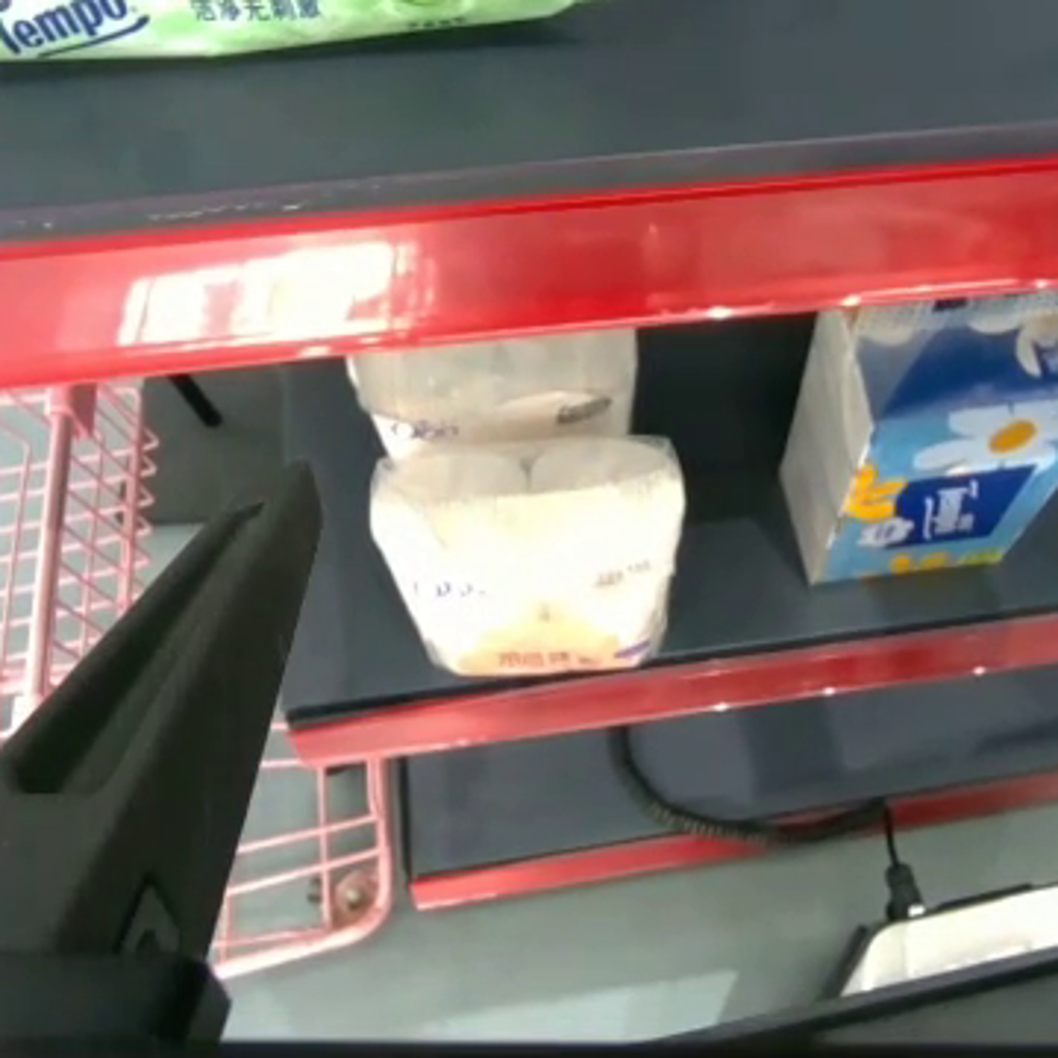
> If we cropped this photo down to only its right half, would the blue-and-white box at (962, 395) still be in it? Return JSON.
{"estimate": "yes"}
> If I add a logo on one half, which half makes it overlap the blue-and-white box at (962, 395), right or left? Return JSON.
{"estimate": "right"}
